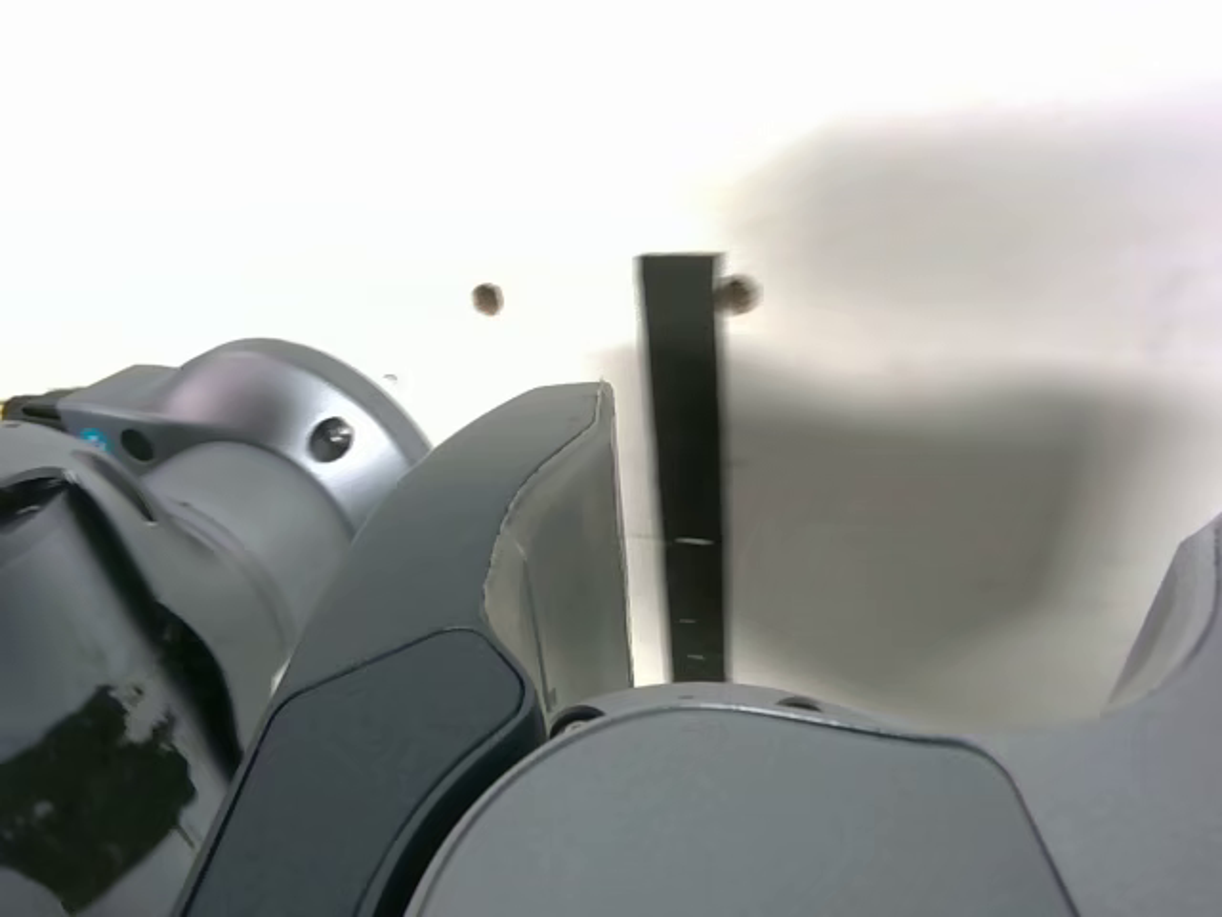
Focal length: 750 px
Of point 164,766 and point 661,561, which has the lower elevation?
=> Point 661,561
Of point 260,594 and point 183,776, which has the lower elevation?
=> Point 260,594
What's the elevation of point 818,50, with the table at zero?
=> 0.0 in
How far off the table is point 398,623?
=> 4.8 in
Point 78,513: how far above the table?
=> 3.3 in
